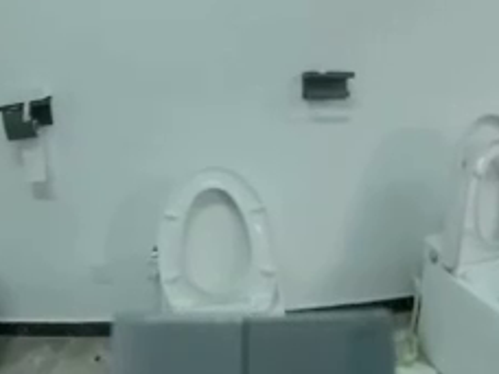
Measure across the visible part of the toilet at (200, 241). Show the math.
Real size: about 32.0 cm
Opposite edges: (158, 241), (270, 241)
Size in the image = 270 - 158 = 112 px
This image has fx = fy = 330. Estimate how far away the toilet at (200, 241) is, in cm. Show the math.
Distance = focal length * real size / size in the image = 330 * 32.0 / 112 = 94.3 cm
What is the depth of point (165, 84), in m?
1.095
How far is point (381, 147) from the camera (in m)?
1.219
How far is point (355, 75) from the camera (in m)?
1.038
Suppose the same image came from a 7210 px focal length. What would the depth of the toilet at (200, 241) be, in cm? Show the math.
Distance = focal length * real size / size in the image = 7210 * 32.0 / 112 = 2060.0 cm
